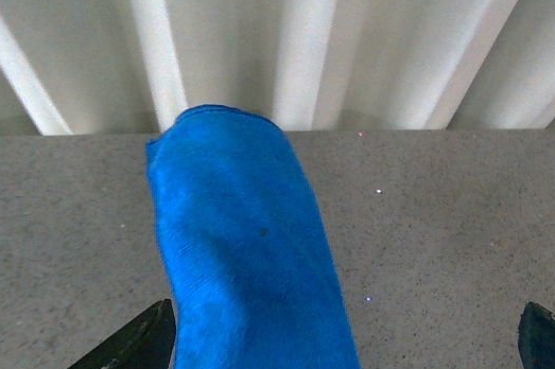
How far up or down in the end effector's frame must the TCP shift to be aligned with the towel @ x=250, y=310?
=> down by 9.7 cm
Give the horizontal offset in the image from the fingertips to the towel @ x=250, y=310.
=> left by 3.9 cm
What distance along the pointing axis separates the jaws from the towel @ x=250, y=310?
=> 11.6 cm
